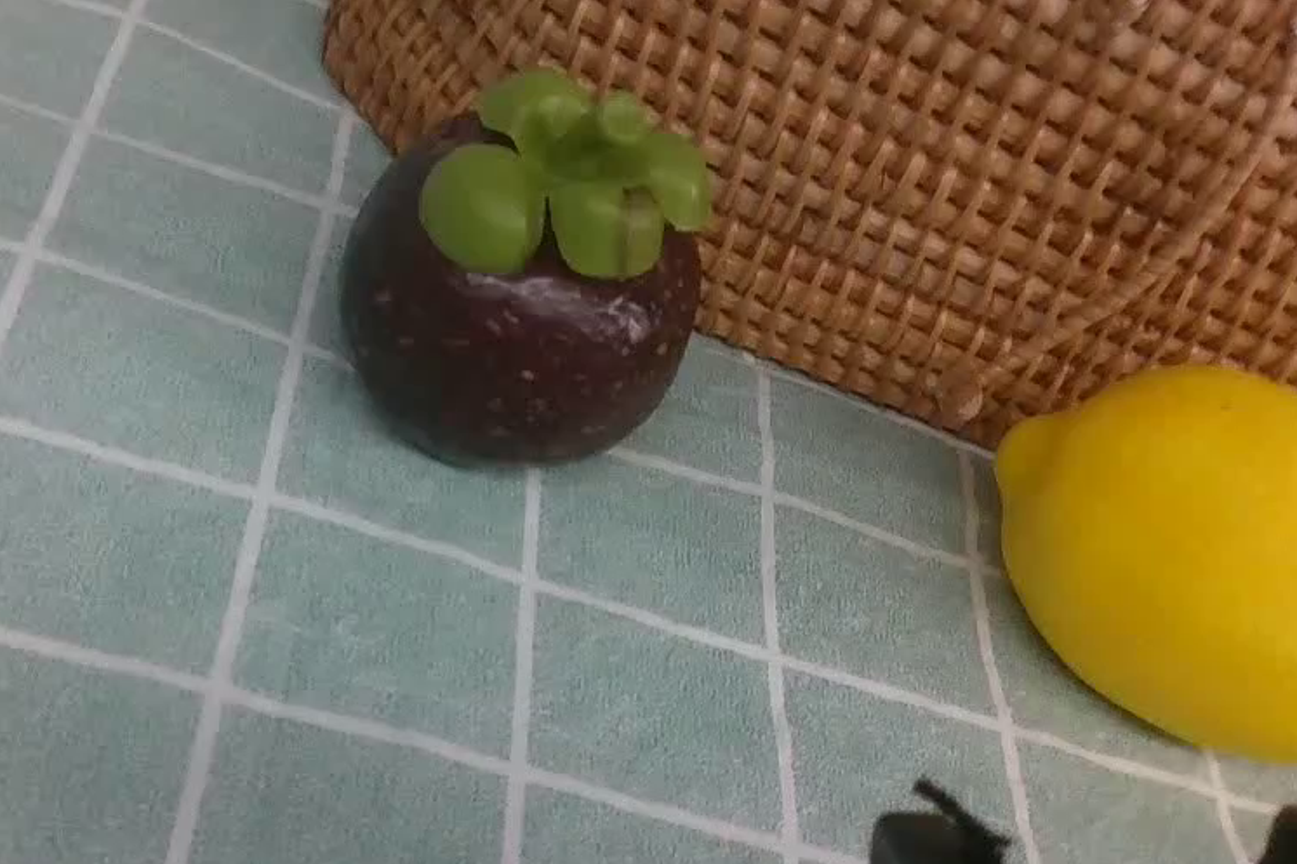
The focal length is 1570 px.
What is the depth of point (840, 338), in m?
0.319
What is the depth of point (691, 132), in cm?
28.9
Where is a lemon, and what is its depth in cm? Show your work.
Location: (1243, 564)
Edge pixels: (1237, 372), (1237, 757)
Size in pixels = 757 - 372 = 385 px
Real size ≈ 7.1 cm
Distance from the camera = focal length · real size / size in pixels = 1570 · 7.1 / 385 = 29.0 cm
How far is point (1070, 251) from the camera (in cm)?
29.6
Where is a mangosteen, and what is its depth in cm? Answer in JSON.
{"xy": [524, 291], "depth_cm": 25.1}
